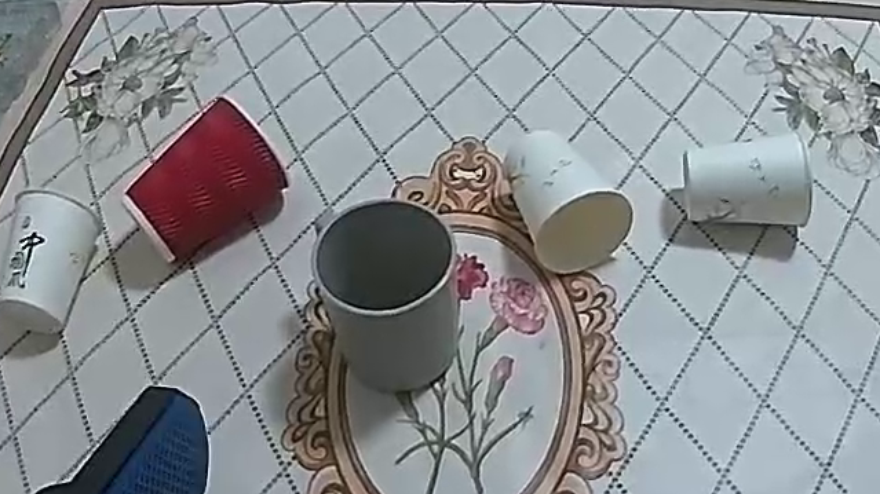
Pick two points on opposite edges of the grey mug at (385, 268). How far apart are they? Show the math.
Physical size ≈ 12.5 cm
Endpoints: (379, 200), (397, 395)
Size in the image = √((397 - 379)² + (395 - 200)²) = 196 px
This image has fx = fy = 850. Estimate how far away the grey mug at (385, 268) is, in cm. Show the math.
Depth = focal length · physical size / size in the image = 850 · 12.5 / 196 = 54.2 cm
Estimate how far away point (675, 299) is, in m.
0.59
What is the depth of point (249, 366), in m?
0.54
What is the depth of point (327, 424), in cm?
50.9
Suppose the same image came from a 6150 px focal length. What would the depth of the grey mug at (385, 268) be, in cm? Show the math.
Depth = focal length · physical size / size in the image = 6150 · 12.5 / 196 = 392.2 cm
